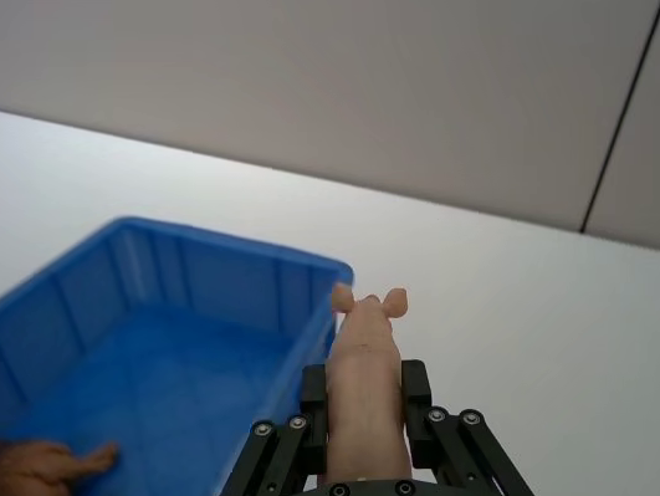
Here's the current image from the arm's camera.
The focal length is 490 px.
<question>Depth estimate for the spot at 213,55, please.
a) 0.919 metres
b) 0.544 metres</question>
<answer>b</answer>
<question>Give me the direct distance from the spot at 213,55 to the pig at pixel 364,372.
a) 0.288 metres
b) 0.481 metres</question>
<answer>b</answer>
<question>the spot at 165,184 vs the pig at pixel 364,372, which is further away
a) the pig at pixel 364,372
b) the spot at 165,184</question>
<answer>b</answer>
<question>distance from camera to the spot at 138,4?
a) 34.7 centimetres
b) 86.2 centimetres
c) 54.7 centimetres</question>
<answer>c</answer>
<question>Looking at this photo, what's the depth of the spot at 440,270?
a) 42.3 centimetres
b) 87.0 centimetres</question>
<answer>a</answer>
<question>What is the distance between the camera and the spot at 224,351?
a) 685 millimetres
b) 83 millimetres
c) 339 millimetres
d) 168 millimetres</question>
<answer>c</answer>
